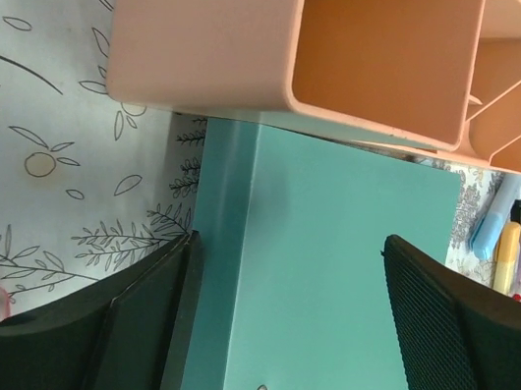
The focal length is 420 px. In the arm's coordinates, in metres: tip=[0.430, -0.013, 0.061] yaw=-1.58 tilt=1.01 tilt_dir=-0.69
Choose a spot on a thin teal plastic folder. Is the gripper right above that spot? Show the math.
Thin teal plastic folder: pixel (305, 200)
Where the gripper would land: (272, 234)
Gap right in the picture ~ 0.019 m
Gap up in the picture ~ 0.010 m
Picture right, in the arm's axes = (cos(yaw), sin(yaw)) = (cos(-1.58), sin(-1.58)) = (-0.009, -1.000)
Picture up, in the arm's axes = (-sin(yaw), cos(yaw)) = (1.000, -0.009)
Move = gap right * picture right + gap up * picture up = 0.019 * (-0.009, -1.000) + 0.010 * (1.000, -0.009) = (0.010, -0.019) m
New position = tip + move = (0.430, -0.013) + (0.010, -0.019) = (0.440, -0.032) m
Length of the move = sqrt(0.010**2 + (-0.019)**2) = 0.021 m
Lined up (within 0.02 m)? 0.021 >= 0.02, so no
